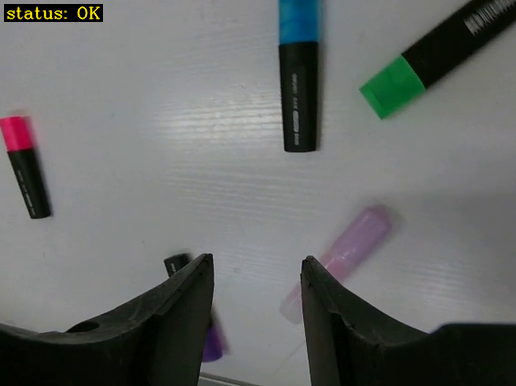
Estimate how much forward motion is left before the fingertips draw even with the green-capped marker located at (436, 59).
approx. 0.126 m
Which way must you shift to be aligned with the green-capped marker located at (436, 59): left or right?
right
